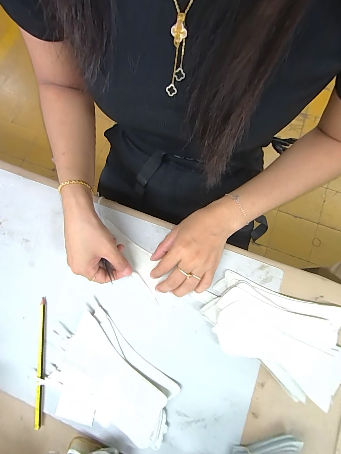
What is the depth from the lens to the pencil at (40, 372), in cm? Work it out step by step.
Opposite edges: (43, 296), (38, 429)
Real span across the line of sight ≈ 19.2 cm
Apparent span = sqrt((43 - 38)^2 + (429 - 296)^2) = 133 px
Focal length ≈ 230 px
Distance from the camera = focal length * real span / apparent span = 230 * 19.2 / 133 = 33.2 cm
